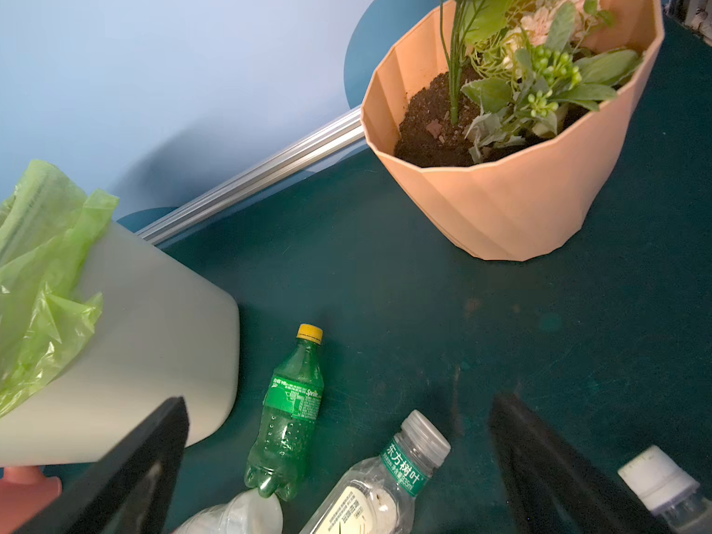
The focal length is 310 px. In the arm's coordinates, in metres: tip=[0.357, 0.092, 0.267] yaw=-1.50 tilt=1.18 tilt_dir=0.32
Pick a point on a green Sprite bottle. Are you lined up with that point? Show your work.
Green Sprite bottle: at (289, 411)
Where the gripper would land if lowered straight down: (478, 454)
Gap right in the image ≈ -0.171 m
Gap up in the image ≈ 0.040 m
Image right, in the arm's axes = (cos(yaw), sin(yaw)) = (cos(-1.50), sin(-1.50)) = (0.071, -0.997)
Image up, in the arm's axes = (-sin(yaw), cos(yaw)) = (0.997, 0.071)
Move = gap right × image right + gap up × image up = -0.171 × (0.071, -0.997) + 0.040 × (0.997, 0.071) = (0.028, 0.173) m
Goal = tip + move = (0.357, 0.092) + (0.028, 0.173) = (0.385, 0.265) m
Length of the move = √(0.028² + 0.173²) = 0.175 m
Lined up (within 0.02 m)? 0.175 ≥ 0.02, so no
